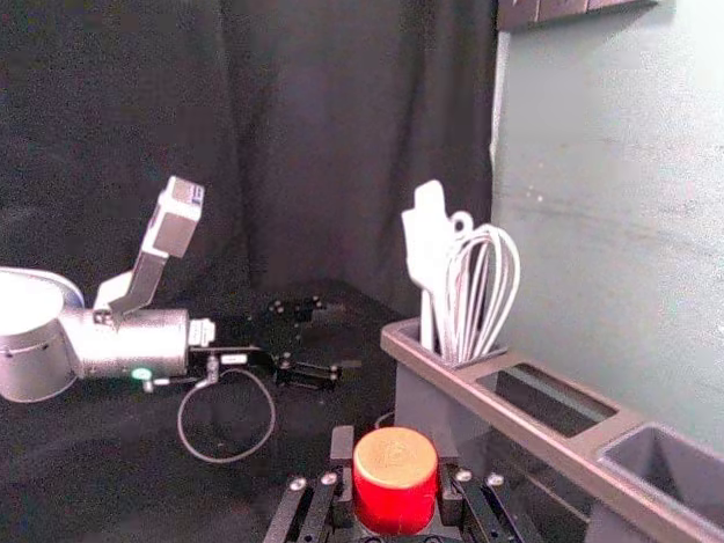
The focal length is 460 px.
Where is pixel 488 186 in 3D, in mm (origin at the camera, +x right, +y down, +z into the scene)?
(254, -170, 921)

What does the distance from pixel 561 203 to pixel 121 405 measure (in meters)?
0.747

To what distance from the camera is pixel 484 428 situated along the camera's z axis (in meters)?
0.308

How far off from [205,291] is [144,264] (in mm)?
506

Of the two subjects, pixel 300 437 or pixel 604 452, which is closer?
pixel 604 452

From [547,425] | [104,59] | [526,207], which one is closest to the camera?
[547,425]

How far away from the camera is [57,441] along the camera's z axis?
444 mm

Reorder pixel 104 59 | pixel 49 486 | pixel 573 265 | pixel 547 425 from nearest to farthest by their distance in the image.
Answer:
pixel 547 425 < pixel 49 486 < pixel 104 59 < pixel 573 265

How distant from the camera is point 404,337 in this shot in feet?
1.023

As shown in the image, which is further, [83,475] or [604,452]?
[83,475]

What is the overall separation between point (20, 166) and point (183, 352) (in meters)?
0.497

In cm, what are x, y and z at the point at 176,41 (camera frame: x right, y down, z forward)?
(-27.3, -34.0, 66.8)

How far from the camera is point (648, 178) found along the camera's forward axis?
2.256 feet

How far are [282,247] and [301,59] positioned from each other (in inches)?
12.89

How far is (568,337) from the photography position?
84.4cm

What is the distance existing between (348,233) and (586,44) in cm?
51.5

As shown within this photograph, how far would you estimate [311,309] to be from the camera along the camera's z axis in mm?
457

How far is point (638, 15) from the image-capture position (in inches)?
25.95

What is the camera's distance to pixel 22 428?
0.462 meters

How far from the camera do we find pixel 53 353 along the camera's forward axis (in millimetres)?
349

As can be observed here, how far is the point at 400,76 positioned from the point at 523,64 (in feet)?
0.756

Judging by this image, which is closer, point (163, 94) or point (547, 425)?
point (547, 425)

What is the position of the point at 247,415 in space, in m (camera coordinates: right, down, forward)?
(-0.121, 0.152, 0.480)
